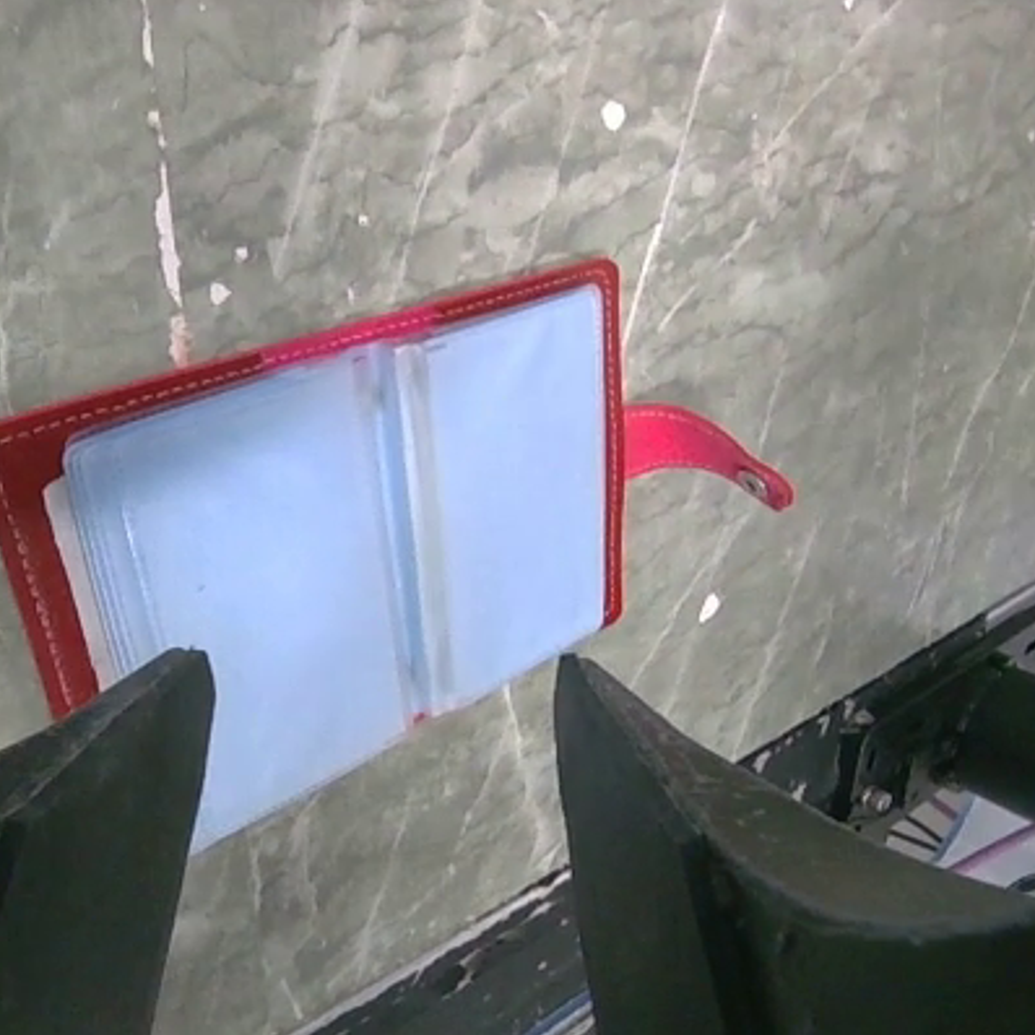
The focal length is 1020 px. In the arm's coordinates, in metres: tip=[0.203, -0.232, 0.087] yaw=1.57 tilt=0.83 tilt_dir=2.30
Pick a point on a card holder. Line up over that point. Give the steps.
Card holder: pixel (321, 560)
Going straight down, the gripper lands at: (215, 556)
Gap right in the picture ≈ 0.024 m
Gap up in the picture ≈ -0.007 m
Picture right, in the arm's axes = (cos(yaw), sin(yaw)) = (cos(1.57), sin(1.57)) = (0.001, 1.000)
Picture up, in the arm's axes = (-sin(yaw), cos(yaw)) = (-1.000, 0.001)
Move = gap right · picture right + gap up · picture up = 0.024 · (0.001, 1.000) + (-0.007) · (-1.000, 0.001) = (0.007, 0.024) m
New position = tip + move = (0.203, -0.232) + (0.007, 0.024) = (0.210, -0.208) m
Length of the move = √(0.007² + 0.024²) = 0.025 m
Already lined up (within 0.02 m)? 0.025 ≥ 0.02, so no
